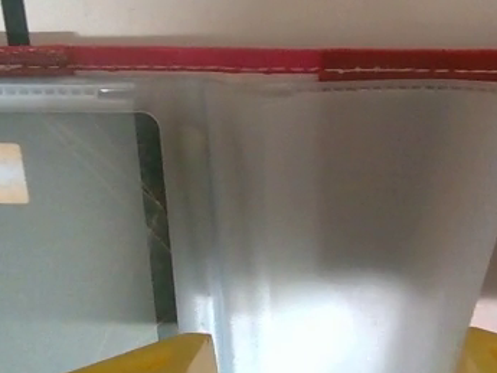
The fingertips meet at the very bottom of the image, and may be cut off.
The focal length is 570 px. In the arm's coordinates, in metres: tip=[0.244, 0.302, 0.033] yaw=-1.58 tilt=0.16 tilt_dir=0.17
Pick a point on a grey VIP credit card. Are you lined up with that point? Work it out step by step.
Grey VIP credit card: at (0, 219)
Going straight down, the gripper lands at: (328, 316)
Offset right in the picture ≈ -0.060 m
Offset up in the picture ≈ 0.018 m
Picture right, in the arm's axes = (cos(yaw), sin(yaw)) = (cos(-1.58), sin(-1.58)) = (-0.009, -1.000)
Picture up, in the arm's axes = (-sin(yaw), cos(yaw)) = (1.000, -0.009)
Move = offset right × picture right + offset up × picture up = -0.060 × (-0.009, -1.000) + 0.018 × (1.000, -0.009) = (0.019, 0.060) m
Goal = tip + move = (0.244, 0.302) + (0.019, 0.060) = (0.263, 0.362) m
Length of the move = √(0.019² + 0.060²) = 0.063 m
Lined up (within 0.02 m)? 0.063 ≥ 0.02, so no
